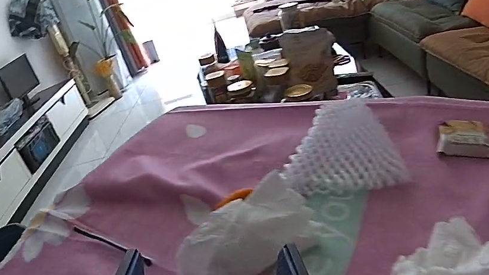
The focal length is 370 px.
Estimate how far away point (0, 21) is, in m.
2.419
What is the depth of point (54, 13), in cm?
282.8
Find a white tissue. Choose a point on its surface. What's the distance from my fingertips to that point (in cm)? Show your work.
Where the fingertips would meet: pixel (212, 268), depth ≈ 12.9 cm
White tissue: pixel (237, 243), depth ≈ 22.6 cm
Ahead = object depth - fingertip depth = 22.6 - 12.9 = 9.7 cm
Right of the fingertips ≈ 1.6 cm
Down from the fingertips ≈ 1.1 cm
Distance = √(ahead² + right² + down²) = √(9.7² + 1.6² + 1.1²) = 9.9 cm
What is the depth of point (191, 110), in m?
0.494
